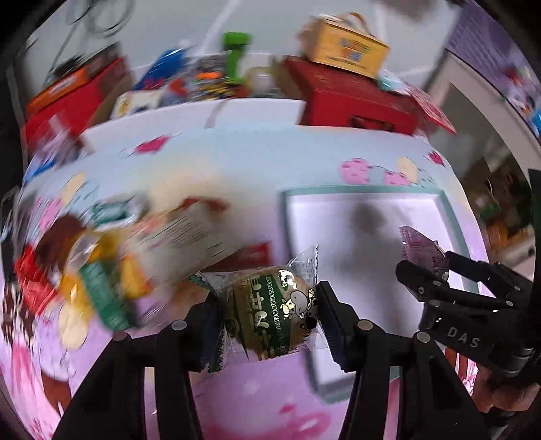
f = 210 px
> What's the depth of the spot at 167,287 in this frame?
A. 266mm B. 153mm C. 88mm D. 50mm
B
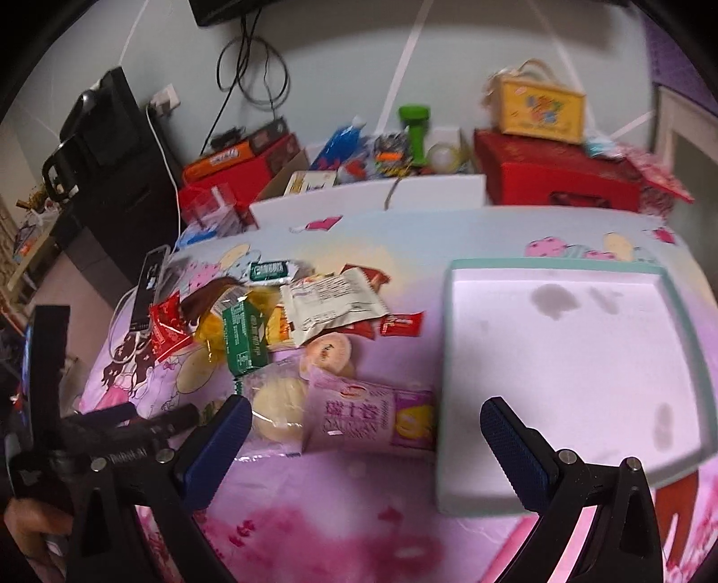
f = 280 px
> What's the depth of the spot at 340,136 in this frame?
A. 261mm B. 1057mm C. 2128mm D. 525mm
D
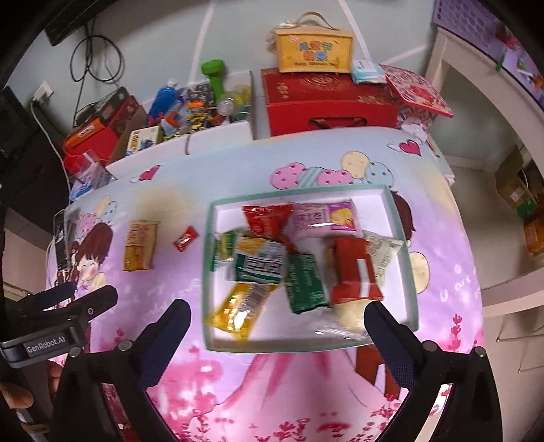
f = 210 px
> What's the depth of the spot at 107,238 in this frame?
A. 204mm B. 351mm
B
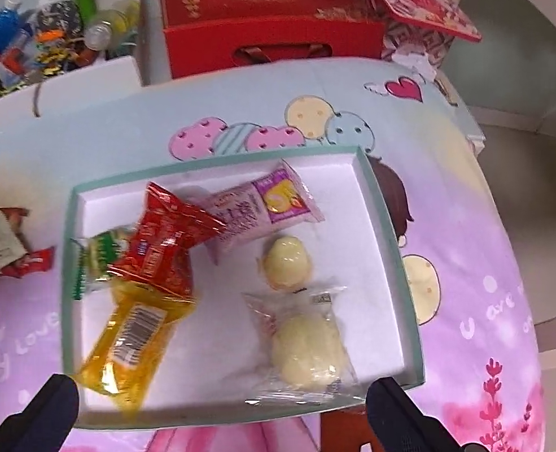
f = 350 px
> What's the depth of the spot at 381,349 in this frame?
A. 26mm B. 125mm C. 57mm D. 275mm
D
